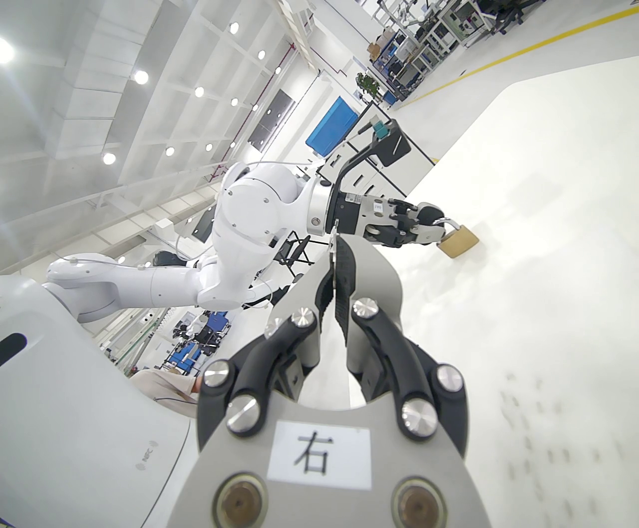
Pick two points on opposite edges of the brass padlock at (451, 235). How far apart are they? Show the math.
Actual size ~ 4.1 cm
Endpoints: (439, 248), (462, 225)
Size in the image = sqrt((462 - 439)**2 + (248 - 225)**2) = 33 px
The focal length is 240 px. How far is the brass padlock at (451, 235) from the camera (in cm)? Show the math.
Distance = focal length * actual size / size in the image = 240 * 4.1 / 33 = 29.8 cm
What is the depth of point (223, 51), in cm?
416.5
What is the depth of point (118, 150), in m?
3.76
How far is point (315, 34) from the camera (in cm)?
520.6
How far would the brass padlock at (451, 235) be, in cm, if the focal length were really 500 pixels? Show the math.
Distance = focal length * actual size / size in the image = 500 * 4.1 / 33 = 62.1 cm
